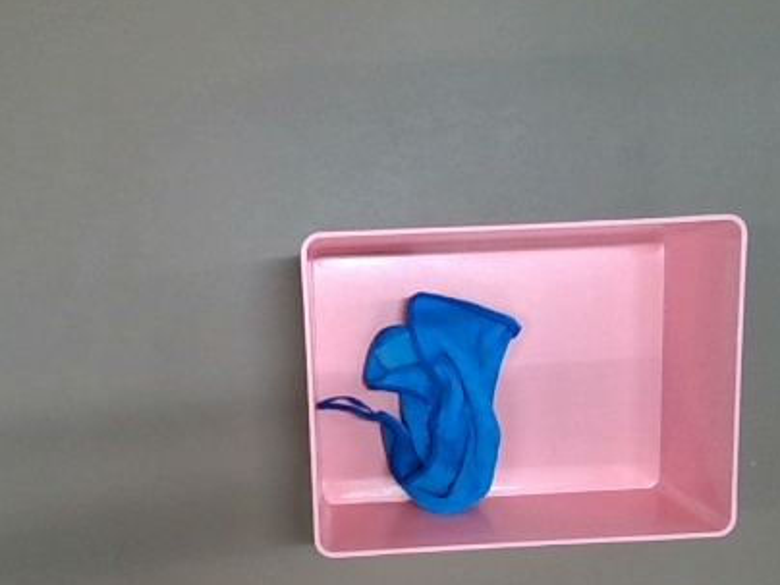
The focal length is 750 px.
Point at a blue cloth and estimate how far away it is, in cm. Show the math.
Location: (441, 360)
Opposite edges: (389, 459), (517, 322)
Size in the image = √((517 - 389)² + (459 - 322)²) = 187 px
Physical size ≈ 15.8 cm
Distance = focal length × physical size / size in the image = 750 × 15.8 / 187 = 63.4 cm
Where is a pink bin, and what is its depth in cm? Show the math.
Location: (616, 400)
Opposite edges: (309, 395), (737, 377)
Size in the image = √((737 - 309)² + (395 - 377)²) = 428 px
Physical size ≈ 33.6 cm
Distance = focal length × physical size / size in the image = 750 × 33.6 / 428 = 58.9 cm
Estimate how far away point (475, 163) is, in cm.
61.9
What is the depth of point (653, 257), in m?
0.634
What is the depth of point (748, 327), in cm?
64.1
